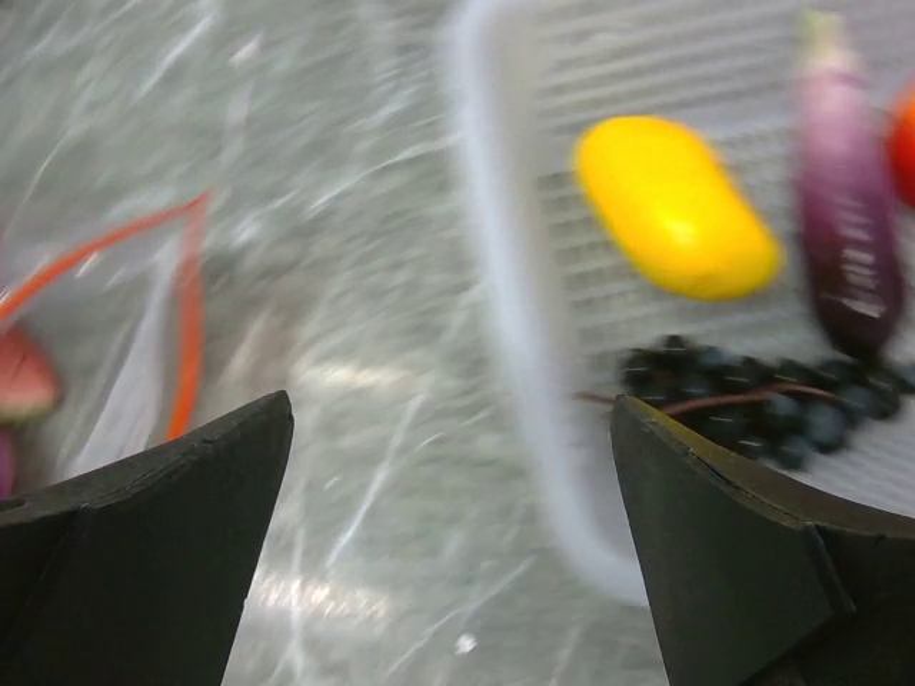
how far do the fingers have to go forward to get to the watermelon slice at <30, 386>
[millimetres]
105 millimetres

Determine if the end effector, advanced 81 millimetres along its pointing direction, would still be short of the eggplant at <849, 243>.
Yes

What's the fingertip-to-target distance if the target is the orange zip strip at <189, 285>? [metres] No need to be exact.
0.25 metres

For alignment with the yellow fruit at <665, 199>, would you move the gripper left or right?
Right

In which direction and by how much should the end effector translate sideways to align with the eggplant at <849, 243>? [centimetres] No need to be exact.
Right 19 centimetres

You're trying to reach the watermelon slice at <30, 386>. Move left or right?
Left

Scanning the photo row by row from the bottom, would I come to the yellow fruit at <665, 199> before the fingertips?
No

